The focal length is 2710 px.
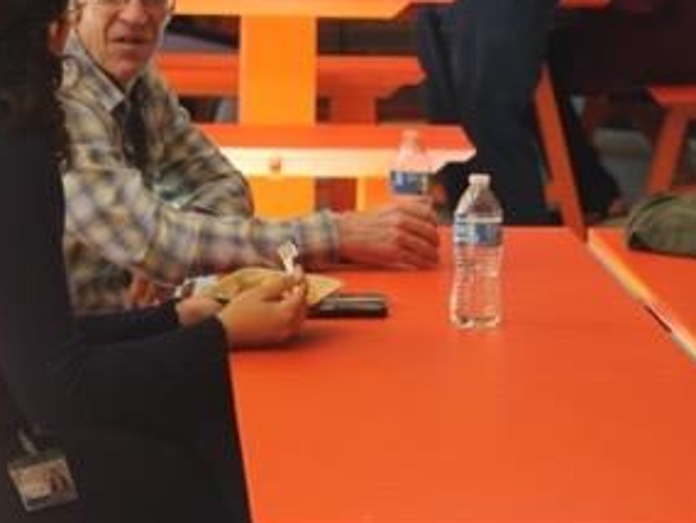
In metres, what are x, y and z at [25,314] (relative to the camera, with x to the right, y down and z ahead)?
(-0.37, 0.06, 3.14)

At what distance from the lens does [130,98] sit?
13.6ft

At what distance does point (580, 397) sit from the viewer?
9.96 feet

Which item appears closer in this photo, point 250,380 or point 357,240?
point 250,380

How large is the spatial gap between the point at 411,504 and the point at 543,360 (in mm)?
703

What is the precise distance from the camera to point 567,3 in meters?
7.63

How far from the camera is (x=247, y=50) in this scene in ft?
19.8

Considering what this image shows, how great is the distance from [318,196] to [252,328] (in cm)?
530

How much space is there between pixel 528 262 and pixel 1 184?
1026 mm

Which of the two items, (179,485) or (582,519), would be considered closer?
(582,519)

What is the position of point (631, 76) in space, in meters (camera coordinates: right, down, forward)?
(0.81, -0.53, 7.79)

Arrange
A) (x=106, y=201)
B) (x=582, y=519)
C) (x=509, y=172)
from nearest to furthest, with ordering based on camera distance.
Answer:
(x=582, y=519) < (x=106, y=201) < (x=509, y=172)

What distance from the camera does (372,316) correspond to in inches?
139

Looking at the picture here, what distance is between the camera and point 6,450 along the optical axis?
3262 millimetres

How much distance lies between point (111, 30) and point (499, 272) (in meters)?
0.72

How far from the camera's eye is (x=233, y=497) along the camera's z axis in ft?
11.4

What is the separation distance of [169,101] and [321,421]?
1387mm

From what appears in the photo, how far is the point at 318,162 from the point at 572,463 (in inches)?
114

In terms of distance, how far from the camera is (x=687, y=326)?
11.1ft

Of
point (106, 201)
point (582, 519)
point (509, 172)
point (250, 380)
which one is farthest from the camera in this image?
point (509, 172)

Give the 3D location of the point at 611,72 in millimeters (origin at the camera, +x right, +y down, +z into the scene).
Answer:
(762, -547, 7854)

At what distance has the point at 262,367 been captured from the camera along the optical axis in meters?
3.21
